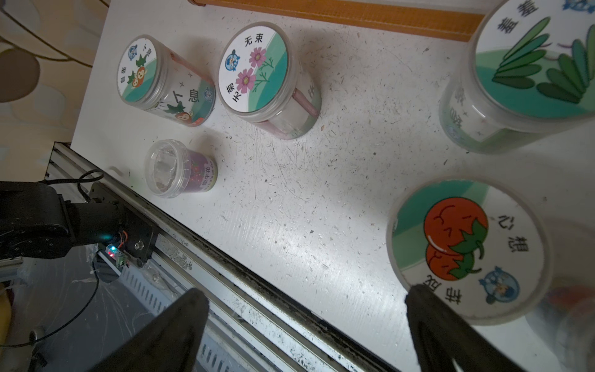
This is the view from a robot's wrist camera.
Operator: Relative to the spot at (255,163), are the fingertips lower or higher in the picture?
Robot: The fingertips are lower in the picture.
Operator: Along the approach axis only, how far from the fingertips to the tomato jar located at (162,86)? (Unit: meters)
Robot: Around 0.211 m to go.
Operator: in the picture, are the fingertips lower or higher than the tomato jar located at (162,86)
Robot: The fingertips are lower in the picture.
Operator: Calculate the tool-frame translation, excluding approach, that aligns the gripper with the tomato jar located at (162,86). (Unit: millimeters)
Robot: The in-plane displacement from the gripper axis to the tomato jar located at (162,86) amounts to 173 mm left and 73 mm up.
